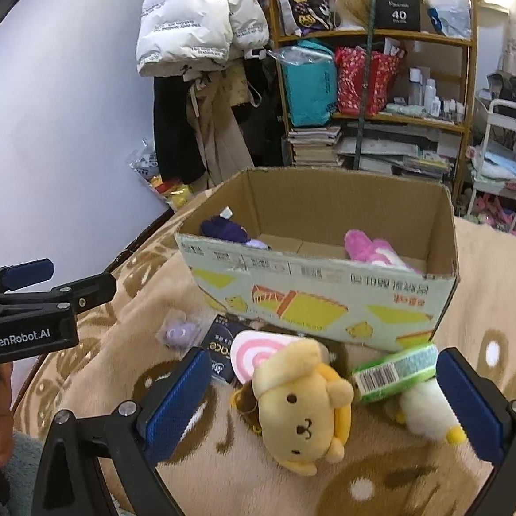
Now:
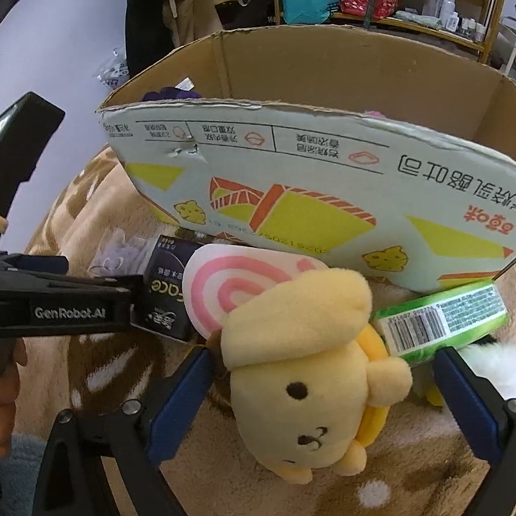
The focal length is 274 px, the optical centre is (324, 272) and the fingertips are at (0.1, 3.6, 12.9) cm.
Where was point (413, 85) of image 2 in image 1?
[382, 206]
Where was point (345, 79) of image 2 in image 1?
[337, 206]
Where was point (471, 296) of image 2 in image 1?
[415, 355]
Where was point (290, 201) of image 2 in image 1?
[299, 299]
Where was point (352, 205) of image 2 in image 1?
[334, 300]
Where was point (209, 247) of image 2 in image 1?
[249, 332]
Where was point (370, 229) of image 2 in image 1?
[346, 313]
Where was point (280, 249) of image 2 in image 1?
[294, 329]
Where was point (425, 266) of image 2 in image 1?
[383, 332]
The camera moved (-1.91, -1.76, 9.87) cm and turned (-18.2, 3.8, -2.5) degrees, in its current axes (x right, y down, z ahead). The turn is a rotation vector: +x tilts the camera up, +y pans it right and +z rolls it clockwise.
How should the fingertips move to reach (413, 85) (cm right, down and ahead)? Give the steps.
Match in image 1: (382, 206)
Lens distortion: too large to triangulate
Depth by eye ≈ 17.0 cm
Right of the camera ≈ 6.9 cm
Down from the camera ≈ -14.7 cm
Offset = (right, down, depth) - fingertips = (6.9, -14.7, 17.0) - (0.1, 3.6, 12.9) = (6.8, -18.3, 4.1) cm
Between the fingers? no
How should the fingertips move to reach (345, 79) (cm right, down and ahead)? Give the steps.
Match in image 1: (337, 206)
Lens distortion: too large to triangulate
Depth by eye ≈ 18.3 cm
Right of the camera ≈ 1.7 cm
Down from the camera ≈ -15.7 cm
Offset = (right, down, depth) - fingertips = (1.7, -15.7, 18.3) - (0.1, 3.6, 12.9) = (1.6, -19.3, 5.4) cm
Between the fingers? no
